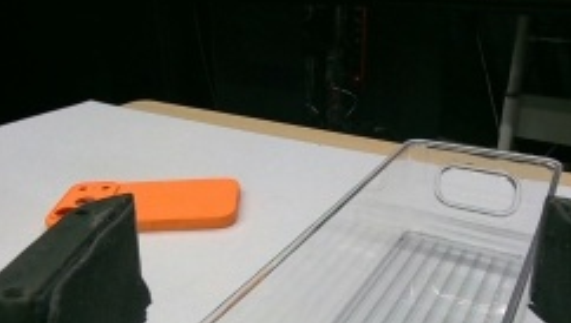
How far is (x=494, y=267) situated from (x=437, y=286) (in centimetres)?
4.5

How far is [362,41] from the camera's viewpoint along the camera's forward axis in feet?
7.011

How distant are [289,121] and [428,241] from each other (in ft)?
4.901

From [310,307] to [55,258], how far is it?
206 millimetres

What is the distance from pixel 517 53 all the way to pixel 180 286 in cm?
151.0

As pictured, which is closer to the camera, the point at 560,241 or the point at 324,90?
the point at 560,241

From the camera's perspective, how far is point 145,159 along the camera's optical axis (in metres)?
0.548

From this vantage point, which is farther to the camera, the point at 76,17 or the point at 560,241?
the point at 76,17

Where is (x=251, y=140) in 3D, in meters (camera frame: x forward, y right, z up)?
(0.590, -0.039, 0.023)

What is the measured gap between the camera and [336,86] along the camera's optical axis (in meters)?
2.140

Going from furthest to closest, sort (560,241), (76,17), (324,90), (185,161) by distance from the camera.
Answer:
(324,90), (76,17), (185,161), (560,241)

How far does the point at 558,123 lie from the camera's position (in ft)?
5.246

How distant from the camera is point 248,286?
20.6 cm

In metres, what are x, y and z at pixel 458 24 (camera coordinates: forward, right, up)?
(1.770, 0.593, 0.465)

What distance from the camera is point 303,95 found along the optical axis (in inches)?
71.42

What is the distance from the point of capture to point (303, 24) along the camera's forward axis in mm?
1725

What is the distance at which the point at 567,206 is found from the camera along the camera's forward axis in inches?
3.51

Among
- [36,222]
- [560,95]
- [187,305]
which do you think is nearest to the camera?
[187,305]

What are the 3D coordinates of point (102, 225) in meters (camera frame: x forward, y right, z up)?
(0.084, -0.030, -0.011)

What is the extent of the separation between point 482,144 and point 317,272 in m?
1.884

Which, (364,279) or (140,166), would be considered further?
(140,166)

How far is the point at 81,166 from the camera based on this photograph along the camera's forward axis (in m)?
0.535

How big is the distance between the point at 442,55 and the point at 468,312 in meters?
1.587
